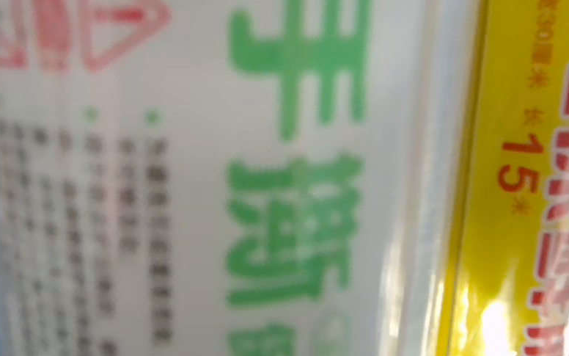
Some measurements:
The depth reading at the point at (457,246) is 0.127 m.
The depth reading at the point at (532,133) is 0.112 m.
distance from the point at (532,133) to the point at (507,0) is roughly 0.026 m
